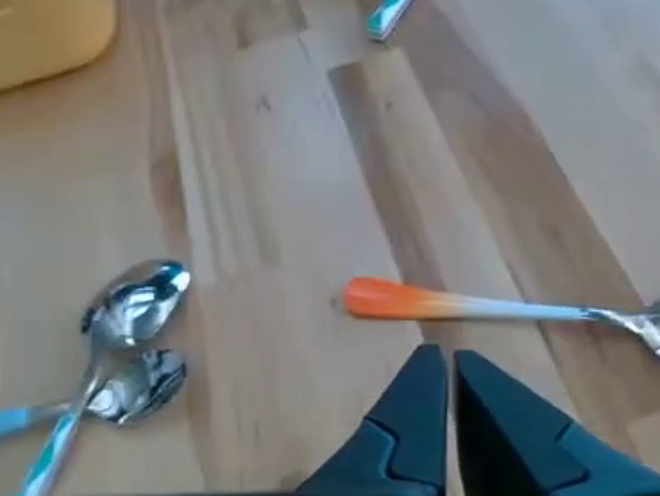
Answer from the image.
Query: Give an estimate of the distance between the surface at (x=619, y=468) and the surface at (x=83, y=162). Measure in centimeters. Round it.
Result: Estimated: 32 cm.
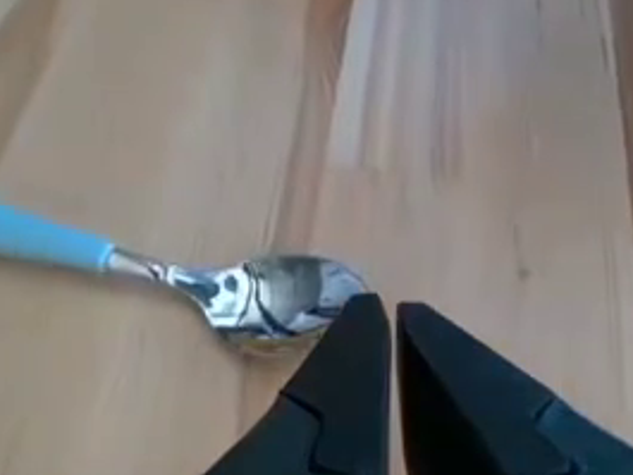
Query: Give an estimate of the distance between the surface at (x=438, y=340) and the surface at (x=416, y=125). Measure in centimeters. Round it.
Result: Estimated: 15 cm.
